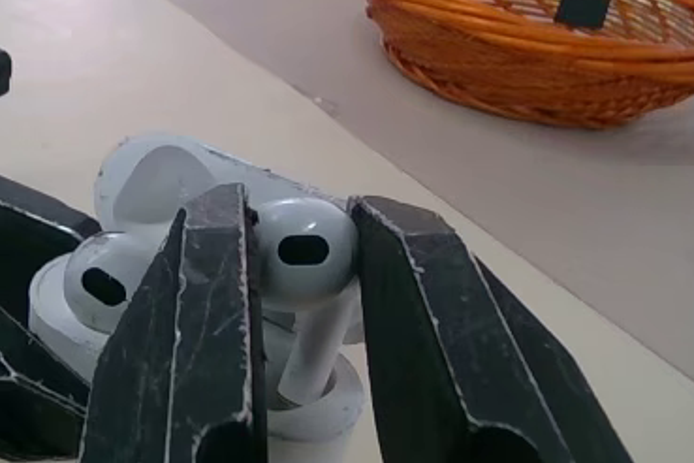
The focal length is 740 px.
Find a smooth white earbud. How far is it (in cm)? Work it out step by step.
Location: (108, 266)
Endpoints: (77, 318), (125, 235)
Size in pixels = sqrt((125 - 77)^2 + (318 - 235)^2) = 96 px
Actual size: about 1.4 cm
Distance from the camera = focal length * actual size / size in pixels = 740 * 1.4 / 96 = 10.8 cm
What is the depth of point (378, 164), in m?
0.364
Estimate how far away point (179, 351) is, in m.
0.065
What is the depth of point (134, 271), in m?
0.107
